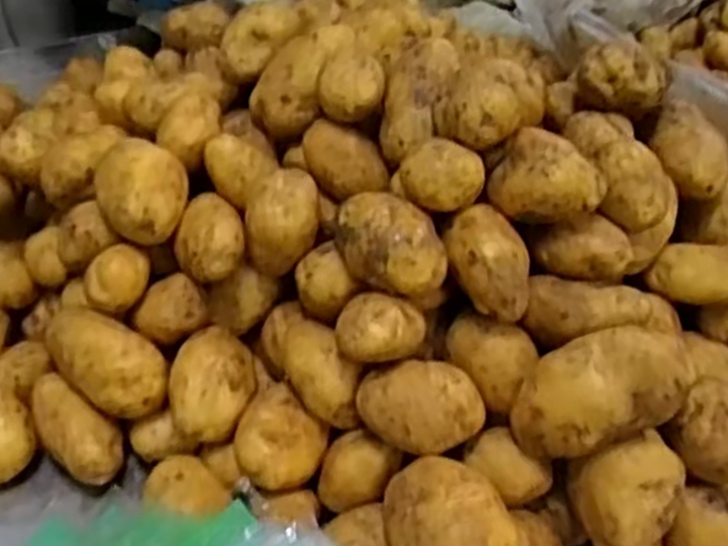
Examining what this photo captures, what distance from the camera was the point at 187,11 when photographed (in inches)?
35.51

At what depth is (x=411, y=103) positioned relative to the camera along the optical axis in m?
0.649

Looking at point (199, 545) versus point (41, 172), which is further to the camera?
point (41, 172)

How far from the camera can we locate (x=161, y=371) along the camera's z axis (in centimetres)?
62.7

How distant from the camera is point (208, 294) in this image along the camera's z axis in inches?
26.94

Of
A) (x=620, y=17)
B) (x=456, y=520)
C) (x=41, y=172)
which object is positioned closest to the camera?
(x=456, y=520)

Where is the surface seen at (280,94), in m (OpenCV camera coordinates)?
(-0.068, -0.148, 0.702)

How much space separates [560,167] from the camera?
0.579 metres

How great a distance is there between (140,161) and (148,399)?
17.3cm

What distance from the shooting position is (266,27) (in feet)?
2.405

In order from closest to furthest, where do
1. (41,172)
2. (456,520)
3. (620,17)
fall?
(456,520), (41,172), (620,17)

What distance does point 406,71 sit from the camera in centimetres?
66.6

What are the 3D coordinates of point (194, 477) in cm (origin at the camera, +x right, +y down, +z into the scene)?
(-11.5, 13.9, 59.0)

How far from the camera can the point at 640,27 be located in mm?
1167

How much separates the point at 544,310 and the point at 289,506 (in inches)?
8.64

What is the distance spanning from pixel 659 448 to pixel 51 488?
1.421 ft

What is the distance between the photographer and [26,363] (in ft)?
2.197

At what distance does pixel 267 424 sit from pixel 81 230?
8.49 inches

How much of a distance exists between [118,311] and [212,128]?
0.165 m

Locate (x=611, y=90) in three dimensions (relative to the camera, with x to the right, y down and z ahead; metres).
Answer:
(0.195, -0.144, 0.663)

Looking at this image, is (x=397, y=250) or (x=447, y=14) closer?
(x=397, y=250)

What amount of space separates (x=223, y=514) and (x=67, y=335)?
18.0 centimetres

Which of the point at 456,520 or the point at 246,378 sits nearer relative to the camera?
the point at 456,520
